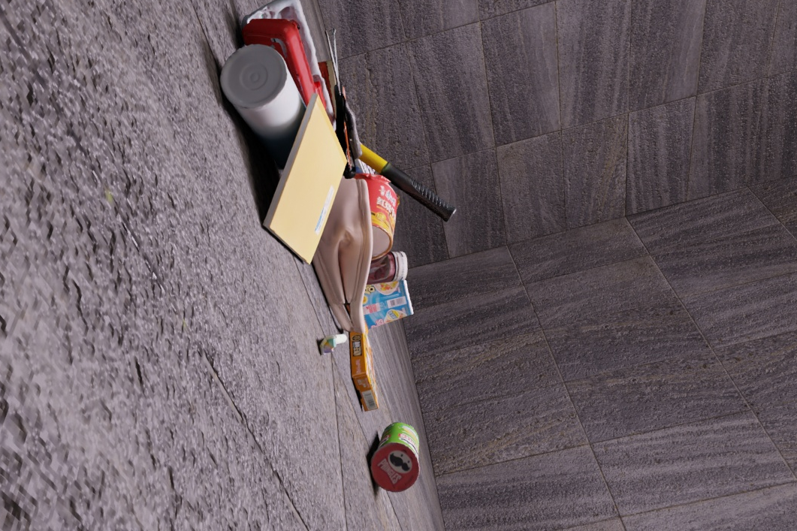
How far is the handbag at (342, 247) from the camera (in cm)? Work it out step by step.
Opposite edges: (355, 178), (344, 330)
True span across the view ≈ 23.2 cm
Span in the image = √((355 - 344)² + (330 - 178)²) = 152 px
Focal length ≈ 690 px
Distance = focal length × true span / span in the image = 690 × 23.2 / 152 = 105.3 cm
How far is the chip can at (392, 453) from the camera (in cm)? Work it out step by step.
Opposite edges: (394, 422), (394, 492)
True span across the view ≈ 11.3 cm
Span in the image = 492 - 422 = 70 px
Distance = focal length × true span / span in the image = 690 × 11.3 / 70 = 111.4 cm
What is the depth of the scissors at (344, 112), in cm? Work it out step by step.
Opposite edges: (327, 31), (356, 175)
True span across the view ≈ 20.5 cm
Span in the image = √((356 - 327)² + (175 - 31)²) = 147 px
Distance = focal length × true span / span in the image = 690 × 20.5 / 147 = 96.2 cm
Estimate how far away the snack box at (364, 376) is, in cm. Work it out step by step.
Opposite edges: (357, 332), (368, 410)
True span across the view ≈ 13.0 cm
Span in the image = √((368 - 357)² + (410 - 332)²) = 79 px
Distance = focal length × true span / span in the image = 690 × 13.0 / 79 = 113.5 cm
